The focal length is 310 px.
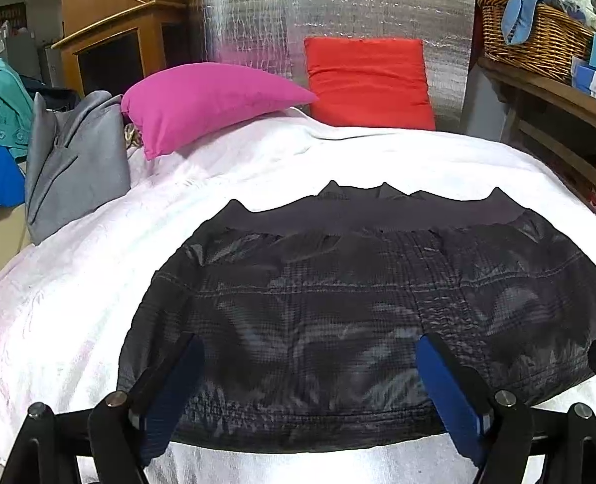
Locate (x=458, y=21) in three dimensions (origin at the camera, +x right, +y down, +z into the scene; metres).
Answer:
(0.540, -0.770, 0.744)

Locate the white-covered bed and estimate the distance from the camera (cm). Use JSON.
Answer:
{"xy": [59, 291], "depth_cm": 35.2}

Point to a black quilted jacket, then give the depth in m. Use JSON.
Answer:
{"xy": [358, 305], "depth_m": 0.229}

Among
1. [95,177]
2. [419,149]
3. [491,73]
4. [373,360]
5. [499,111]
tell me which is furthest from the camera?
[499,111]

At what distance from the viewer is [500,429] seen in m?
0.05

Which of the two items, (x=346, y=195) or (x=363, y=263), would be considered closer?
(x=363, y=263)

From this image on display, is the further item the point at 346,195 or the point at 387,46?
the point at 387,46

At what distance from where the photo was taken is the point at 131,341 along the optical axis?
0.718 ft

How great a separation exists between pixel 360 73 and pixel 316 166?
477 mm

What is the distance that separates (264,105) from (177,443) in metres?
0.61

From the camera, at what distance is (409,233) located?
0.32 metres

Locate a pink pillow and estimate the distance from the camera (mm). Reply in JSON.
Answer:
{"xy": [209, 104], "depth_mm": 530}

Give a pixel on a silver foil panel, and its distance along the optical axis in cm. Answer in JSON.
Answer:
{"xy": [333, 12], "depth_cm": 80.9}

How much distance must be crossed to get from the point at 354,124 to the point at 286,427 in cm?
79.8

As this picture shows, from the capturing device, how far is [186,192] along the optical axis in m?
0.53

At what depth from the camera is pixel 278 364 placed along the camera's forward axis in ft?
0.67

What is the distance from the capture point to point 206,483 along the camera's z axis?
18.3 centimetres

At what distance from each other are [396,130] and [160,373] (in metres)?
0.78

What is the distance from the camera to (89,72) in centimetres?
74.7

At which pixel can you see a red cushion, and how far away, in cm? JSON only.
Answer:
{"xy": [368, 81], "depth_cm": 82.6}

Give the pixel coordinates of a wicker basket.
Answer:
(532,37)

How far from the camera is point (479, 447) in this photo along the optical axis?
0.181ft

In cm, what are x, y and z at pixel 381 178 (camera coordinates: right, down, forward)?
(14.8, -11.4, 52.4)
